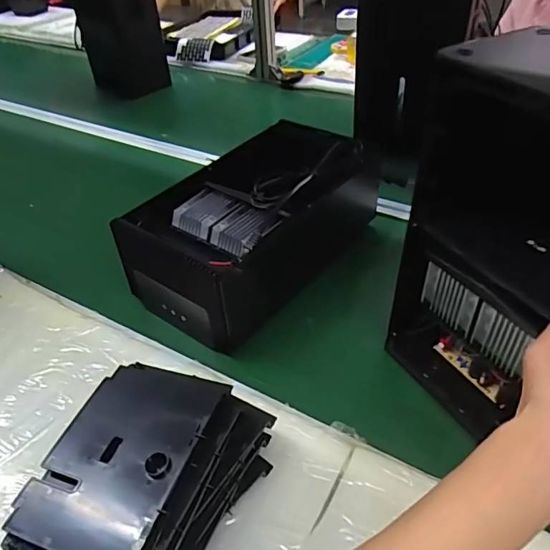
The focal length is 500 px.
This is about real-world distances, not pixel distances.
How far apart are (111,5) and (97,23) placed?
0.091 m

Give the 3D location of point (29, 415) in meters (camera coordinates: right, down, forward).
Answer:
(-0.279, 0.160, 0.566)

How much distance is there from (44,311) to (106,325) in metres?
0.094

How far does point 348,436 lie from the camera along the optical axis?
52.2 cm

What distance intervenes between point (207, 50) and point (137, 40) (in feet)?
0.726

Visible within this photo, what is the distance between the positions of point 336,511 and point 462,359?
0.231 m

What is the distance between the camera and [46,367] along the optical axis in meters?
0.612

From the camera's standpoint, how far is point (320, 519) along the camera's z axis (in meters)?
0.459

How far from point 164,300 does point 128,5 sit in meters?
0.886

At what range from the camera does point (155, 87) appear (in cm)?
133.5

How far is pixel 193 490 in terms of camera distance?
1.317ft

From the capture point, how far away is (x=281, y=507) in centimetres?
46.5

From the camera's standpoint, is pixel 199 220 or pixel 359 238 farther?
pixel 359 238

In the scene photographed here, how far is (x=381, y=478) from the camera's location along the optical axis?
48.2cm

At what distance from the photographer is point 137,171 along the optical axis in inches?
45.56

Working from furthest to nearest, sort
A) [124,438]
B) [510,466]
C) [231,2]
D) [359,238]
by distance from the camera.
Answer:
1. [231,2]
2. [359,238]
3. [124,438]
4. [510,466]

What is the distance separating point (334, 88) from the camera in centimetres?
128.3

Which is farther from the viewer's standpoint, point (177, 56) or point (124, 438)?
point (177, 56)

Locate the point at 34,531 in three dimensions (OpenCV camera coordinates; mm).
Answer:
(-182, 195, 378)

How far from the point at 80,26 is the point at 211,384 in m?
1.221

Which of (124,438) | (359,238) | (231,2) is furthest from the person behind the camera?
(231,2)

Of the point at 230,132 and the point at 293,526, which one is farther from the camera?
the point at 230,132

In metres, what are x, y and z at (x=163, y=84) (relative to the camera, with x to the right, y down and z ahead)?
(-0.300, -0.512, 1.343)
